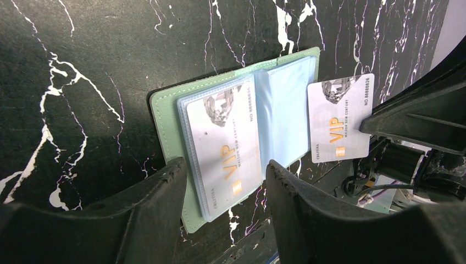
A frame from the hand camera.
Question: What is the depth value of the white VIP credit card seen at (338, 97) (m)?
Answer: It's roughly 0.204 m from the lens.

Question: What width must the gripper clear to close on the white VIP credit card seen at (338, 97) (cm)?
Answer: I'd put it at 5.0 cm.

